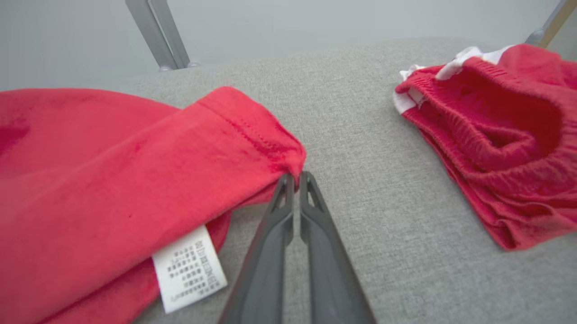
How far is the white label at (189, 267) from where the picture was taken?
It's about 3.6 in away.
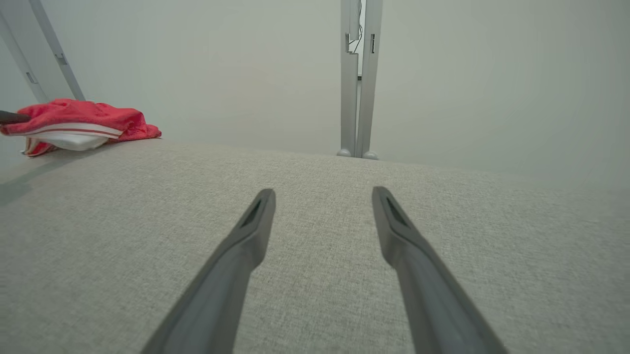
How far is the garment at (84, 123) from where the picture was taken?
It's about 14.5 in away.
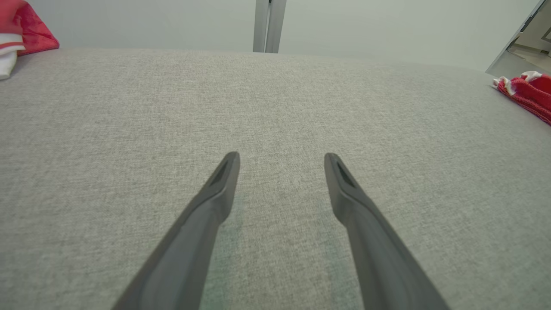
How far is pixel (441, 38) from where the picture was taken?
It's about 28.2 in away.
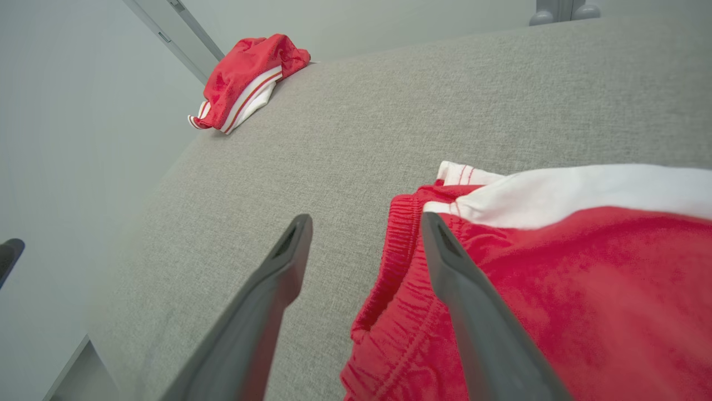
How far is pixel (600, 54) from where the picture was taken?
It's about 7.9 in away.
